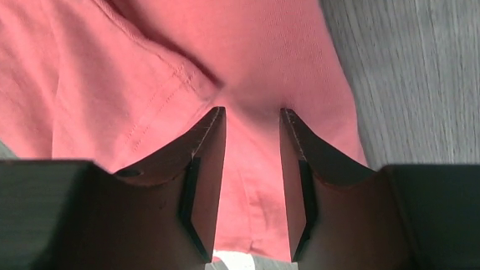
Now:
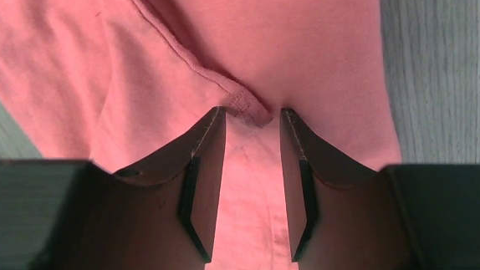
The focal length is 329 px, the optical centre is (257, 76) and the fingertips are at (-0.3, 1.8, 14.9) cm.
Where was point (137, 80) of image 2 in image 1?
[84, 53]
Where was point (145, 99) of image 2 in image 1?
[95, 71]
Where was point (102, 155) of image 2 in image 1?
[63, 136]
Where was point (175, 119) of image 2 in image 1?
[130, 91]
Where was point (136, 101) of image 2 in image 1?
[87, 74]
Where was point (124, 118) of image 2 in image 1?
[77, 92]
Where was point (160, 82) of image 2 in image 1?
[108, 54]
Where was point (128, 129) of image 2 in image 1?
[84, 104]
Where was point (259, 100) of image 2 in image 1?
[204, 72]
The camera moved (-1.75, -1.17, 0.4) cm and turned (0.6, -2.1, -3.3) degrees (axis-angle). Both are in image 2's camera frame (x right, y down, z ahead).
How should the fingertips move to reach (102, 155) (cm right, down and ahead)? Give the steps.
In image 1: (63, 136)
Lens distortion: small
Corrected for the turn = (63, 136) rotated by (-0.6, 2.1, 3.3) degrees = (75, 128)
Shift in x = 75 - 102 = -27 px
Pixels from centre = 75 - 257 = -182 px
Depth = (focal length * move right - pixels from centre * move ahead) / shift = (329 * (-1.75) - (-182) * 0.4) / (-27) = (-575.75 - (-72.8)) / (-27) = -502.95 / (-27) = 18.6 cm
Right of the camera = (x - centre x) * depth / focal length = (102 - 257) * 18.6 / 329 = -8.8 cm
Down from the camera = (y - centre y) * depth / focal length = (155 - 76) * 18.6 / 329 = 4.5 cm
From the fingertips = (right, down, depth) - fingertips = (-8.8, 4.5, 18.6) - (-0.3, 1.8, 14.9) = (-8.5, 2.7, 3.7) cm
Between the fingers? no
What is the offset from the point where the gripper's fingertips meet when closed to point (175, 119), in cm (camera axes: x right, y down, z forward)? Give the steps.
In image 1: (130, 91)
Lens distortion: small
Corrected for the turn = (130, 91) rotated by (-0.6, 2.1, 3.3) degrees = (143, 87)
Shift in x = 143 - 175 = -32 px
Pixels from centre = 143 - 257 = -114 px
Depth = (focal length * move right - pixels from centre * move ahead) / shift = (329 * (-1.75) - (-114) * 0.4) / (-32) = (-575.75 - (-45.6)) / (-32) = -530.15 / (-32) = 16.6 cm
Right of the camera = (x - centre x) * depth / focal length = (175 - 257) * 16.6 / 329 = -4.1 cm
Down from the camera = (y - centre y) * depth / focal length = (119 - 76) * 16.6 / 329 = 2.2 cm
From the fingertips = (right, down, depth) - fingertips = (-4.1, 2.2, 16.6) - (-0.3, 1.8, 14.9) = (-3.8, 0.4, 1.7) cm
Between the fingers? maybe
